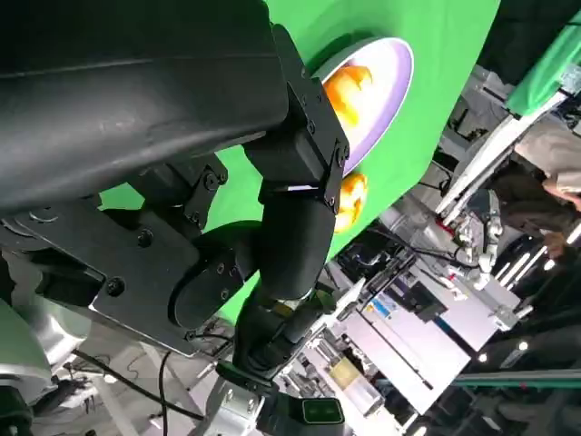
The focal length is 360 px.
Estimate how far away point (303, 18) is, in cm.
26.5
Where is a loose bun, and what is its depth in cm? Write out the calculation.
Location: (349, 203)
Opposite edges: (348, 230), (356, 172)
Apparent size = √((356 − 348)² + (230 − 172)²) = 59 px
Real size ≈ 9.5 cm
Depth = focal length × real size / apparent size = 360 × 9.5 / 59 = 58.0 cm
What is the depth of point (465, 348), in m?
4.464
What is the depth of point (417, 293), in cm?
442.8
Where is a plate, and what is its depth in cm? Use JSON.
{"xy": [391, 91], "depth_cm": 42.2}
